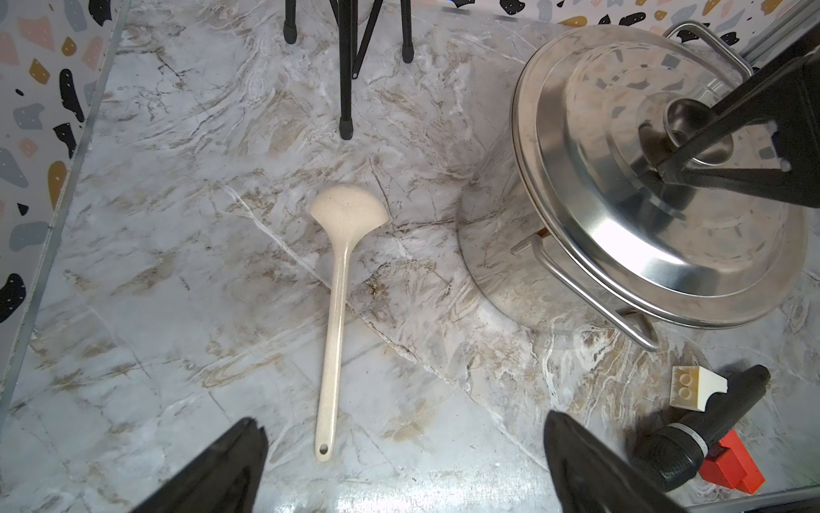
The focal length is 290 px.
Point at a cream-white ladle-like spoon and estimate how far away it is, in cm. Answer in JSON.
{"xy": [346, 209], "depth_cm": 29.3}
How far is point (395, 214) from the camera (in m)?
0.367
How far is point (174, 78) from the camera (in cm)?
37.0
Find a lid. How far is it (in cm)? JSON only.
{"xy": [698, 255], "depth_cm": 19.9}
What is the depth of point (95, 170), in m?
0.322
